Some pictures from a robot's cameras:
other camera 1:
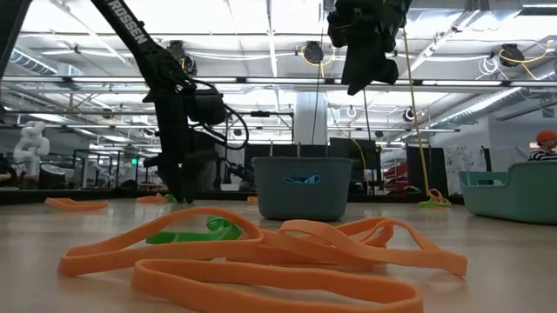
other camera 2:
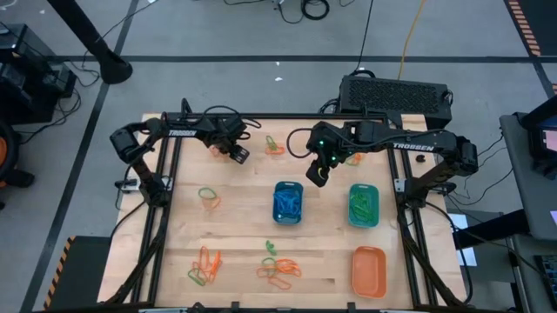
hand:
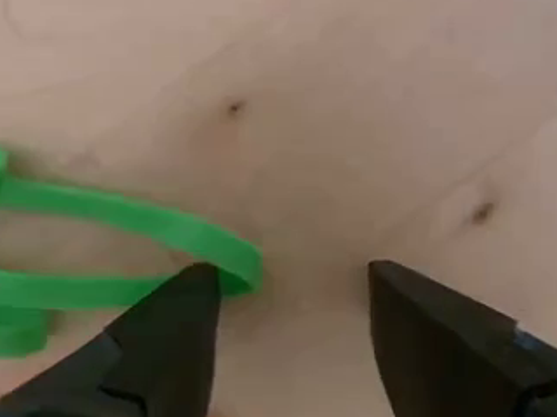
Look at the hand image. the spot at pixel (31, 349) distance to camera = 0.107 m
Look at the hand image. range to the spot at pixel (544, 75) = 0.107 m
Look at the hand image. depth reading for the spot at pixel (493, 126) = 0.108 m
